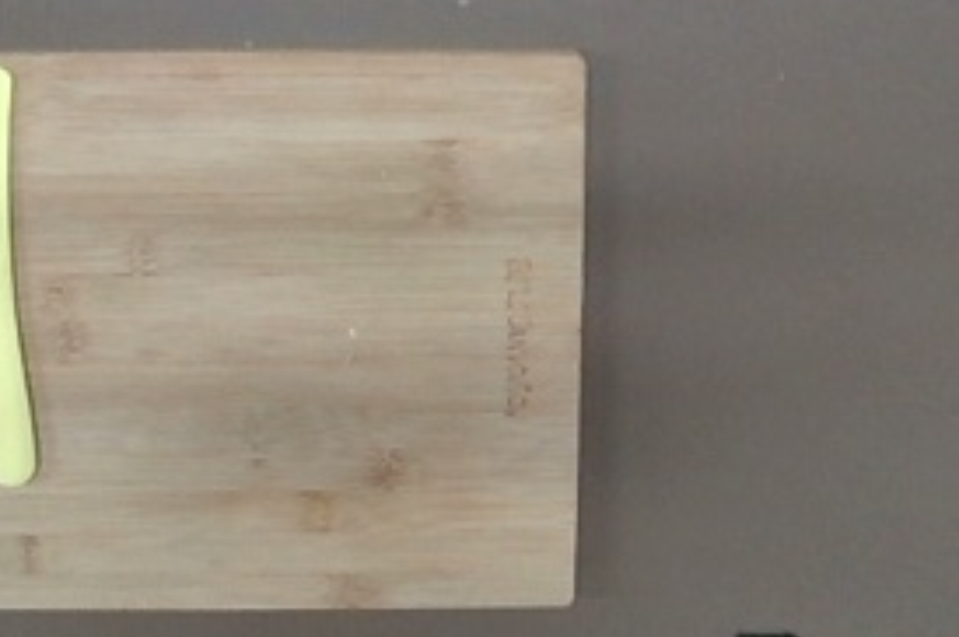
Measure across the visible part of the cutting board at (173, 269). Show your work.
Physical size ≈ 23.6 cm
Endpoints: (173, 54), (173, 610)
Apparent size = 610 − 54 = 556 px
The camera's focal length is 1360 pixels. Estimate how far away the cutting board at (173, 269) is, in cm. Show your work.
Distance = focal length × physical size / apparent size = 1360 × 23.6 / 556 = 57.7 cm
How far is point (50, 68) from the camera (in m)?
0.539
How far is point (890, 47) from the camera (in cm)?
55.4
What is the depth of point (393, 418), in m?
0.564
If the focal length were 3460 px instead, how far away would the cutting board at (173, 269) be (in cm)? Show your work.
Distance = focal length × physical size / apparent size = 3460 × 23.6 / 556 = 146.9 cm
